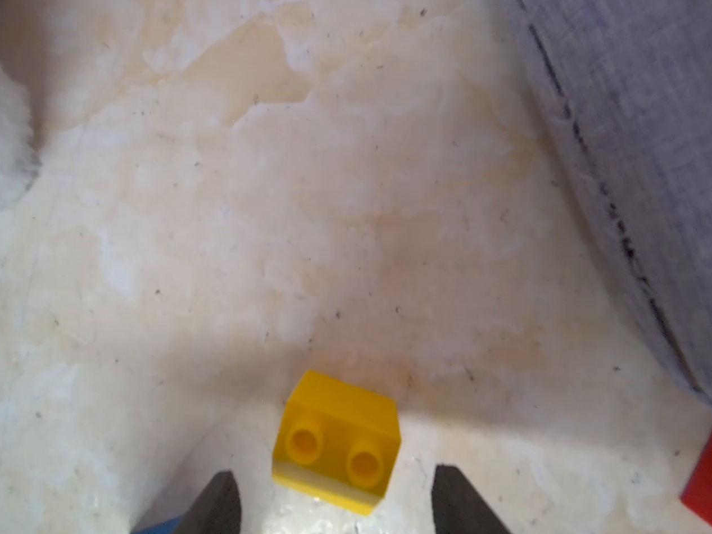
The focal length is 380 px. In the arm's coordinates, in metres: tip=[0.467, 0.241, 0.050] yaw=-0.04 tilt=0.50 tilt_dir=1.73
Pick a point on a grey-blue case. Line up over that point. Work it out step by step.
Grey-blue case: pixel (701, 158)
Spot straight below the gripper: (335, 491)
Offset right in the picture ≈ 0.082 m
Offset up in the picture ≈ 0.077 m
Picture right, in the arm's axes = (cos(yaw), sin(yaw)) = (cos(-0.04), sin(-0.04)) = (0.999, -0.040)
Picture up, in the arm's axes = (-sin(yaw), cos(yaw)) = (0.040, 0.999)
Move = offset right · picture right + offset up · picture up = 0.082 · (0.999, -0.040) + 0.077 · (0.040, 0.999) = (0.085, 0.074) m
Target = tip + move = (0.467, 0.241) + (0.085, 0.074) = (0.552, 0.315) m
Length of the move = √(0.085² + 0.074²) = 0.113 m
Lined up to begin with (within 0.02 m)? 0.113 ≥ 0.02, so no
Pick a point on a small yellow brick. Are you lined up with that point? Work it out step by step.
Small yellow brick: pixel (336, 444)
Spot straight below the gripper: (335, 491)
Offset right in the picture ≈ 0.001 m
Offset up in the picture ≈ 0.012 m
Picture right, in the arm's axes = (cos(yaw), sin(yaw)) = (cos(-0.04), sin(-0.04)) = (0.999, -0.040)
Picture up, in the arm's axes = (-sin(yaw), cos(yaw)) = (0.040, 0.999)
Move = offset right · picture right + offset up · picture up = 0.001 · (0.999, -0.040) + 0.012 · (0.040, 0.999) = (0.001, 0.012) m
Target = tip + move = (0.467, 0.241) + (0.001, 0.012) = (0.468, 0.253) m
Length of the move = √(0.001² + 0.012²) = 0.012 m
Lined up (within 0.02 m)? 0.012 < 0.02, so yes
